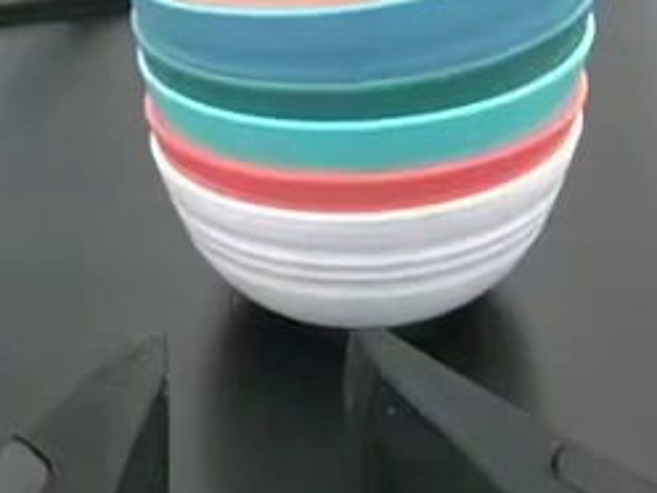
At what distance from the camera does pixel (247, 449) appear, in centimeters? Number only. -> 28.9
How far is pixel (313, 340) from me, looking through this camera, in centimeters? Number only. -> 33.7
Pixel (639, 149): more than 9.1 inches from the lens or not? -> Yes.
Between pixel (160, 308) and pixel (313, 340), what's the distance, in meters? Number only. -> 0.069
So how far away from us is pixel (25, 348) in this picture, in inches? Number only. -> 13.3
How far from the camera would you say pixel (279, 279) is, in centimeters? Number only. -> 29.1
